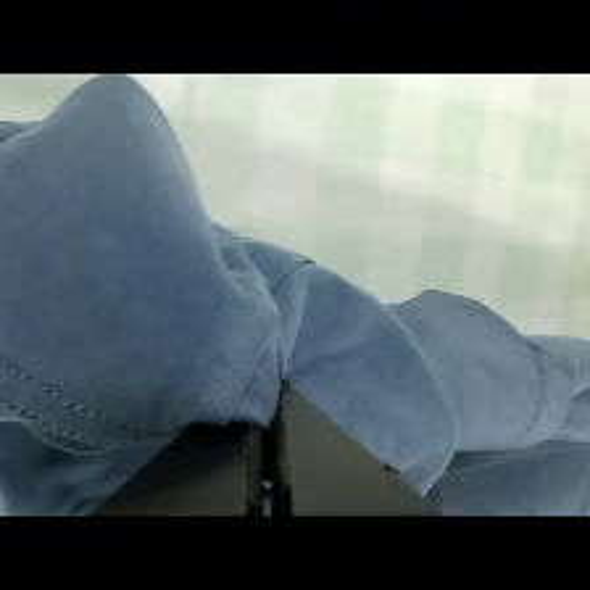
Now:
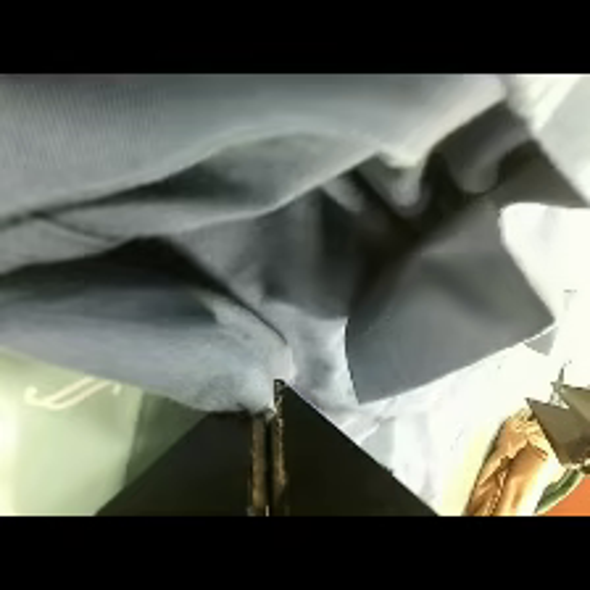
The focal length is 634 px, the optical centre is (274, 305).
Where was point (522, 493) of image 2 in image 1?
out of view
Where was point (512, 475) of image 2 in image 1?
out of view
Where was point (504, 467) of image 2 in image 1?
out of view
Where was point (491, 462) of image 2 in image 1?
out of view
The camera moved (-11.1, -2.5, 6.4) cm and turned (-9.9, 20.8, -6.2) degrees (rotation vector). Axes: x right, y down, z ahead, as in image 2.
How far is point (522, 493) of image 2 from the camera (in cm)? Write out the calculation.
Same point in image 1: out of view, so can't triangulate
Depth ~ 72.2 cm
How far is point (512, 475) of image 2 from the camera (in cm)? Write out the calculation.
Same point in image 1: out of view, so can't triangulate
Depth ~ 71.1 cm
